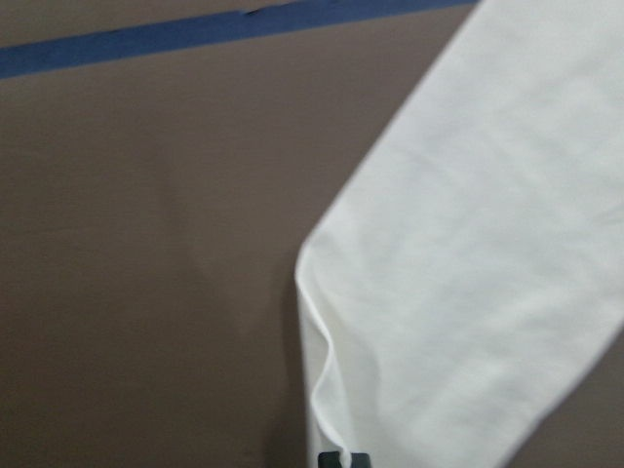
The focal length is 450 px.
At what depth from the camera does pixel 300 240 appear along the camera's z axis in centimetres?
18.6

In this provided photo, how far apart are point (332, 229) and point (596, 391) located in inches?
5.85

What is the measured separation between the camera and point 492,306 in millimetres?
196

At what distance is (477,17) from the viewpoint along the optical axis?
0.616 feet

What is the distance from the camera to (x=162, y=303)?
0.180m

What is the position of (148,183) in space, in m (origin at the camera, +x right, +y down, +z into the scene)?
(-0.063, -0.020, 0.175)

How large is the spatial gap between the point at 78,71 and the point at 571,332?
0.232 meters

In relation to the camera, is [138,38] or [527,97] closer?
[138,38]

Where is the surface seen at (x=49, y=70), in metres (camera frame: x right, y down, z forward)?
(-0.097, -0.061, 0.166)

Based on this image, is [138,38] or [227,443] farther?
[227,443]

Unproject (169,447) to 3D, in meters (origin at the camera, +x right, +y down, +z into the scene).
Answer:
(-0.059, 0.086, 0.186)

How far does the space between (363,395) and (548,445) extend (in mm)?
95

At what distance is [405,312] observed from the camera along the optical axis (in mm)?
192

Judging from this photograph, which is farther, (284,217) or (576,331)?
(576,331)

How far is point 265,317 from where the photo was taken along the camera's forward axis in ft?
0.614

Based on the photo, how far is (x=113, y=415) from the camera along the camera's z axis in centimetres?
18.1

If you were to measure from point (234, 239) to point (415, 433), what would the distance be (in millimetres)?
115

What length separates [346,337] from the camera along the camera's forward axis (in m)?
0.190

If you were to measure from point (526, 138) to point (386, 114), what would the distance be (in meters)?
0.063

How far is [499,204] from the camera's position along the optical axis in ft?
0.636

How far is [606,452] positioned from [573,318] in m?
0.076
